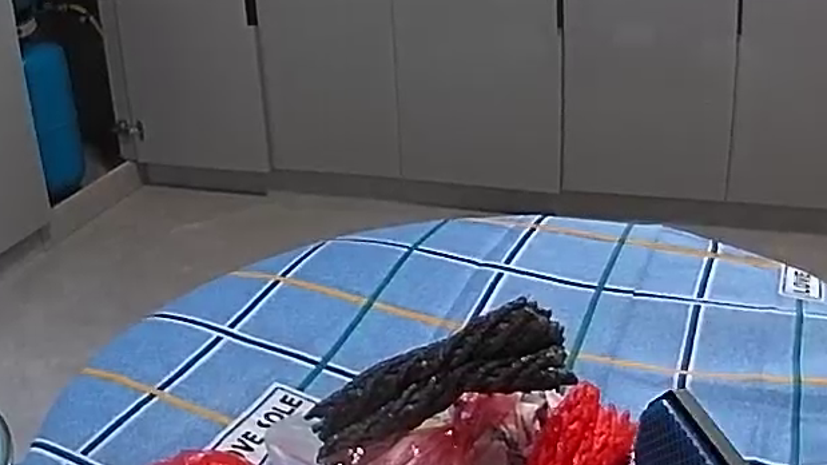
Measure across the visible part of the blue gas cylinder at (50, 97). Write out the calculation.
Physical size ≈ 45.4 cm
Endpoints: (40, 40), (68, 193)
Size in the image = √((68 − 40)² + (193 − 40)²) = 156 px
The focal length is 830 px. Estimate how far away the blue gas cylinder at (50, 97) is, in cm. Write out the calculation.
Depth = focal length × physical size / size in the image = 830 × 45.4 / 156 = 241.6 cm
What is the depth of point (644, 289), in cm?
58.6
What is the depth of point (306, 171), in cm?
235.9
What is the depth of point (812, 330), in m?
0.488
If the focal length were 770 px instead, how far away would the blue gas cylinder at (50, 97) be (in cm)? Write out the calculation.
Depth = focal length × physical size / size in the image = 770 × 45.4 / 156 = 224.1 cm
